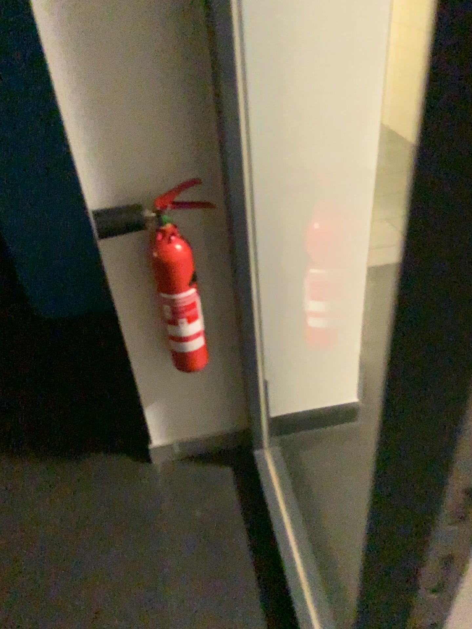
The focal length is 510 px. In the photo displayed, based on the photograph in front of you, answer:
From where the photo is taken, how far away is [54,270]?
227cm

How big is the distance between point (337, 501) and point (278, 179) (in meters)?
0.95

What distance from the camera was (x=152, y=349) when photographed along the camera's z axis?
1.45 m

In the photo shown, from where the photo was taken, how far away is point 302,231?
133cm

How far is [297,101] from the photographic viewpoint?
1141mm

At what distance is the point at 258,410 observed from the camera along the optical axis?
60.1 inches

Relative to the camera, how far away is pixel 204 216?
4.10 ft

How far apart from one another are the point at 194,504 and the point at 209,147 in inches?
41.2

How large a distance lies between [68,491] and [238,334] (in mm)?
757

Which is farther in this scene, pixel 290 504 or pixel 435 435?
pixel 290 504

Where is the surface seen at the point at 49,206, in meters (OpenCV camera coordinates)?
(-0.76, -0.41, 2.10)

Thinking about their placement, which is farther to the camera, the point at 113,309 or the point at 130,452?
the point at 130,452

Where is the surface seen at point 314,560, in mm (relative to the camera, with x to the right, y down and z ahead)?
(207, 656, 1336)

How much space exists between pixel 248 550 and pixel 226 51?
1251 millimetres

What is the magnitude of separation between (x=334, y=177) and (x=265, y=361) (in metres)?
0.54

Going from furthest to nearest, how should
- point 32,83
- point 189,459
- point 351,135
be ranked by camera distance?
point 32,83 → point 189,459 → point 351,135

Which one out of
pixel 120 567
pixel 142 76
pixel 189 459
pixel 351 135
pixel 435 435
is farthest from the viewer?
pixel 189 459

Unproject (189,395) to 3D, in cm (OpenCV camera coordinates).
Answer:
(-14, 27, 158)

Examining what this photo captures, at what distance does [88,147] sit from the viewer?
1.11 metres

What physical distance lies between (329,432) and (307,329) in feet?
1.56

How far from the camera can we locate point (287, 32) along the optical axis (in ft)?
3.47

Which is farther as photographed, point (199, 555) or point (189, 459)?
point (189, 459)

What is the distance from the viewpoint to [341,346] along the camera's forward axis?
5.27 feet
